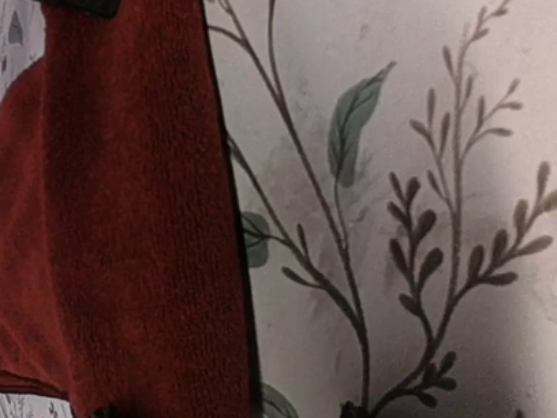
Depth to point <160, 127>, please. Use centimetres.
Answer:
11.2 cm
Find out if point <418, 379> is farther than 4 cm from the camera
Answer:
Yes
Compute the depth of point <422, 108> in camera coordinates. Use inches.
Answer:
3.3 in
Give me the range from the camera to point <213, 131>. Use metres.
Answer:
0.116 m
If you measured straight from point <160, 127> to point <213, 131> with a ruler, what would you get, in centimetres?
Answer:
1.3 cm
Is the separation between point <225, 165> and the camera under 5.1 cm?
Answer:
No
